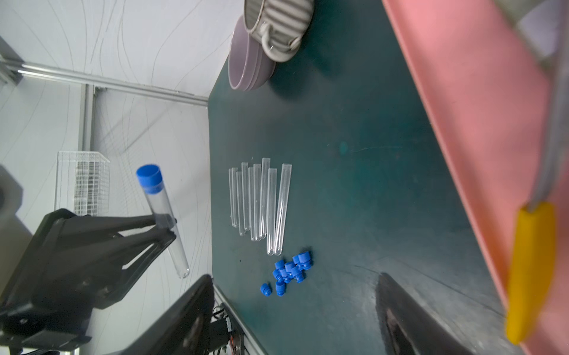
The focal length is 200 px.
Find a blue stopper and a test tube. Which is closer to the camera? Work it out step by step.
Blue stopper: at (149, 174), depth ≈ 14.7 cm
Test tube: at (287, 166), depth ≈ 33.7 cm
Depths: 14.7 < 33.7
Closer to the camera: blue stopper
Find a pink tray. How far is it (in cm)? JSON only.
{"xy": [481, 80], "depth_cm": 13.4}
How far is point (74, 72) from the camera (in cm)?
67.0
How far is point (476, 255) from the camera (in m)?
0.138
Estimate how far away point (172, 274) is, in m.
0.759
